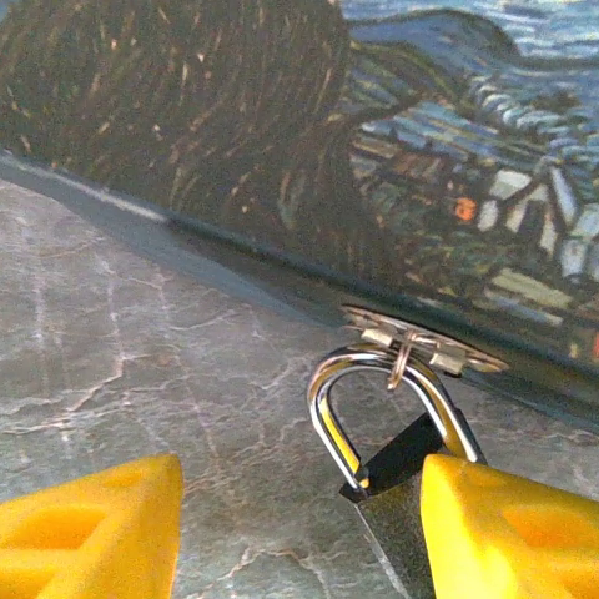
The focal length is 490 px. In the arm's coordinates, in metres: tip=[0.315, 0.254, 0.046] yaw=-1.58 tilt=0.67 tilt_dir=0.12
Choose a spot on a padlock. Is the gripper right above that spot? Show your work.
Padlock: pixel (384, 486)
Going straight down, the gripper lands at: (315, 459)
Error right in the picture ≈ 0.015 m
Error up in the picture ≈ -0.002 m
Picture right, in the arm's axes = (cos(yaw), sin(yaw)) = (cos(-1.58), sin(-1.58)) = (-0.009, -1.000)
Picture up, in the arm's axes = (-sin(yaw), cos(yaw)) = (1.000, -0.009)
Move = error right · picture right + error up · picture up = 0.015 · (-0.009, -1.000) + (-0.002) · (1.000, -0.009) = (-0.002, -0.015) m
New position = tip + move = (0.315, 0.254) + (-0.002, -0.015) = (0.313, 0.239) m
Length of the move = √((-0.002)² + (-0.015)²) = 0.015 m
Lined up (within 0.02 m)? 0.015 < 0.02, so yes
